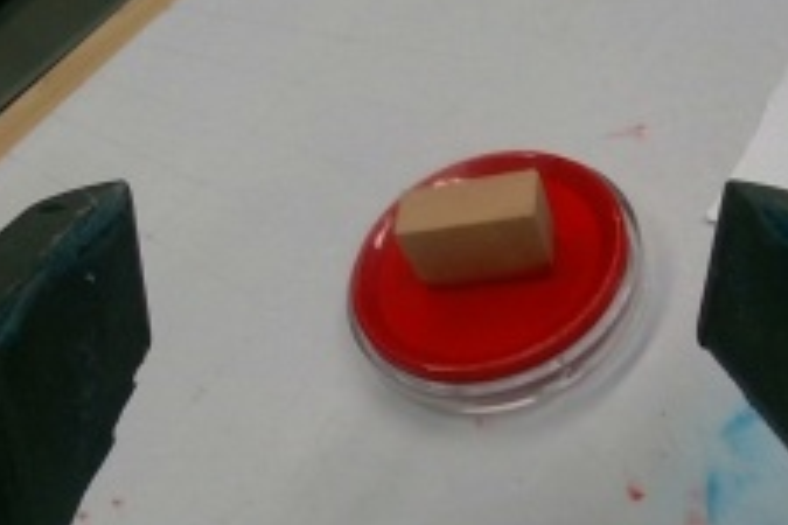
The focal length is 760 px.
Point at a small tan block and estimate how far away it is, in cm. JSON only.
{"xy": [478, 225], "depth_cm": 17.9}
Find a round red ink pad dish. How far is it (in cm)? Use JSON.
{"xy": [590, 292], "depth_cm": 18.3}
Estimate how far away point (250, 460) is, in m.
0.210
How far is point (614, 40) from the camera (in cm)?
25.8
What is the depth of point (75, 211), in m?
0.093
